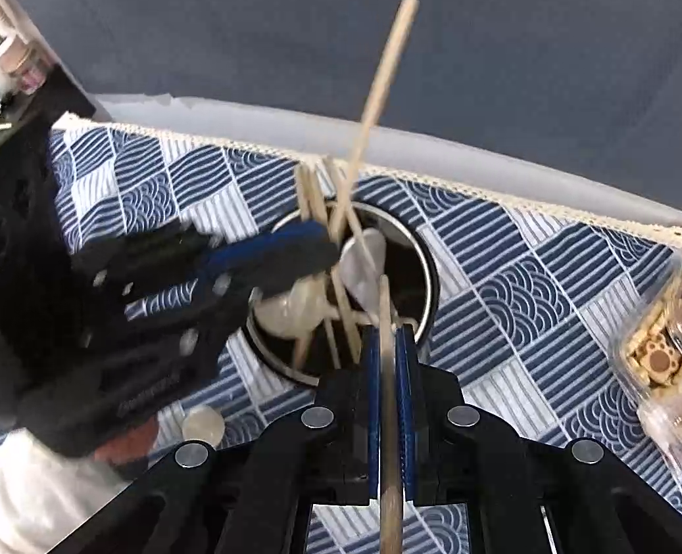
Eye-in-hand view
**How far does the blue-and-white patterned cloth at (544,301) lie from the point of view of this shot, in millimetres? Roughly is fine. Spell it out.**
three hundred forty millimetres

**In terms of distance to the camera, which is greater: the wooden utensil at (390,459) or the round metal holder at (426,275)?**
the round metal holder

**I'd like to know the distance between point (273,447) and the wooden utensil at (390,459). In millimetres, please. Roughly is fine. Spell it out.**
thirty-two millimetres

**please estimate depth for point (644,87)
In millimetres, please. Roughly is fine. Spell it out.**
two hundred twenty millimetres

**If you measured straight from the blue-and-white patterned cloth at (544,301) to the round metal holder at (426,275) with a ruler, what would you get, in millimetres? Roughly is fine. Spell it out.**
one hundred ninety-nine millimetres

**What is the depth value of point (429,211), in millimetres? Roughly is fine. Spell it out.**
three hundred eighty-two millimetres

